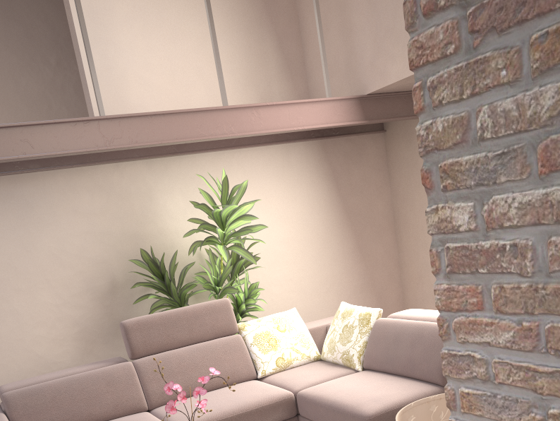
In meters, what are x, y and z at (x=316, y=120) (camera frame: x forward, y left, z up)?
(5.15, -0.28, 0.65)

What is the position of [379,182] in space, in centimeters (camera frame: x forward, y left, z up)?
(626, -93, 25)

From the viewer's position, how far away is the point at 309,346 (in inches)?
176

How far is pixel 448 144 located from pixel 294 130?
3780mm

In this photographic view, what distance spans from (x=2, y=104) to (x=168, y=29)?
2.06 m

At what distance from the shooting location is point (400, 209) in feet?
20.4

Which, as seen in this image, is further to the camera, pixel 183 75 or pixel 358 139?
pixel 358 139

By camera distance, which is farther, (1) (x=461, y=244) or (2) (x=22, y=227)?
(2) (x=22, y=227)

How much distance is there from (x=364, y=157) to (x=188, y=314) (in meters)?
2.62

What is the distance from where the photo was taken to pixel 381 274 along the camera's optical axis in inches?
244

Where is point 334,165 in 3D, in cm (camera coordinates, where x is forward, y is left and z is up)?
(604, -49, 38)

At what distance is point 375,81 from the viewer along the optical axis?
5.24 m

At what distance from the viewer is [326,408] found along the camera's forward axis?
3.49 m

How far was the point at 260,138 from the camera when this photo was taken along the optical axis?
5699 mm

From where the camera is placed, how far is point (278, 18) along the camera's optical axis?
6004mm

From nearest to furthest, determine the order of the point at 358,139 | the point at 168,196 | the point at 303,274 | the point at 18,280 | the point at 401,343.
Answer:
the point at 401,343 < the point at 18,280 < the point at 168,196 < the point at 303,274 < the point at 358,139

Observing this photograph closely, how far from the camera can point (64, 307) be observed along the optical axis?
4823 mm

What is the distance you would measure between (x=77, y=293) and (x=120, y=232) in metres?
0.58

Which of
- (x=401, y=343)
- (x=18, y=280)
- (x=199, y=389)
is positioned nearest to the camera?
(x=199, y=389)

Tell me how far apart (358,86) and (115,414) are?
318 centimetres

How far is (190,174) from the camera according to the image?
5394 millimetres

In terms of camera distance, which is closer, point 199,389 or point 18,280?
point 199,389

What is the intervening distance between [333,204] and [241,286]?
1173 millimetres
